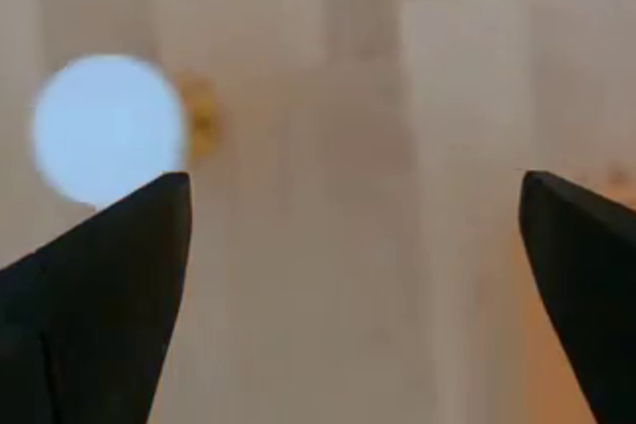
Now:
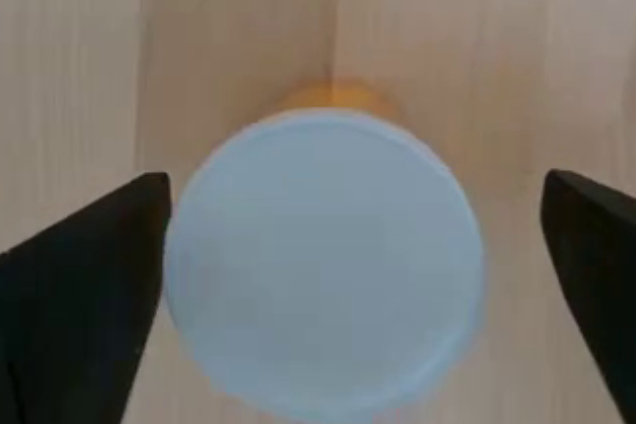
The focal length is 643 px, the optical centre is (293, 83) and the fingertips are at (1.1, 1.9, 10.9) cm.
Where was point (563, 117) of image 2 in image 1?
[295, 65]
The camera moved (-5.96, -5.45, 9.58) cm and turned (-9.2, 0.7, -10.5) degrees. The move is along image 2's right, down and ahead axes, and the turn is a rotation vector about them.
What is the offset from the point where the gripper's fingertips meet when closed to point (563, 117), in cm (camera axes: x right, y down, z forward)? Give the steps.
In image 1: (295, 65)
Lens distortion: small
Without the rotation = (295, 65) rotated by (9.2, -0.7, 10.5) degrees = (300, -39)
Shift in x = 300 − 563 = -263 px
Pixels from centre = 300 − 293 = 7 px
Depth = (focal length × move right − pixels from centre × move ahead) / shift = (643 × (-5.96) − 7 × 9.58) / (-263) = (-3832.28 − 67.06) / (-263) = -3899.34 / (-263) = 14.8 cm
Right of the camera = (x − centre x) × depth / focal length = (563 − 293) × 14.8 / 643 = 6.2 cm
Down from the camera = (y − centre y) × depth / focal length = (117 − 83) × 14.8 / 643 = 0.8 cm
From the fingertips = (right, down, depth) − fingertips = (6.2, 0.8, 14.8) − (1.1, 1.9, 10.9) = (5.1, -1.1, 3.9) cm
Between the fingers? no
